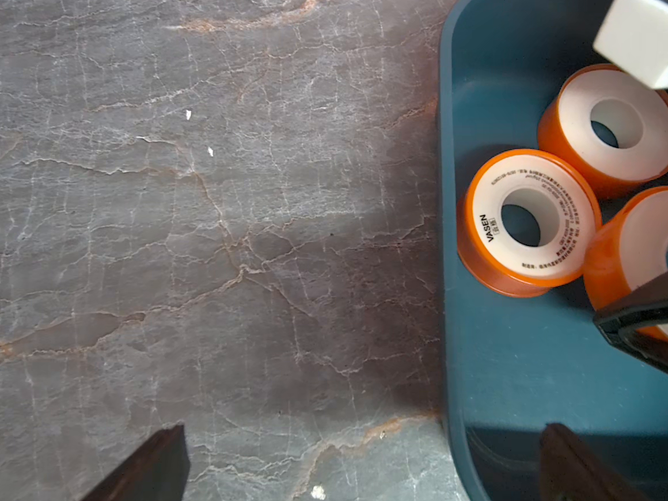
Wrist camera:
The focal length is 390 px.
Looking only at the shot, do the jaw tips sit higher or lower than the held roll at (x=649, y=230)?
lower

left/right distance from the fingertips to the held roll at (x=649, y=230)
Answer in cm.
right: 12.7cm

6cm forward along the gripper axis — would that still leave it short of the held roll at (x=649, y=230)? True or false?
true

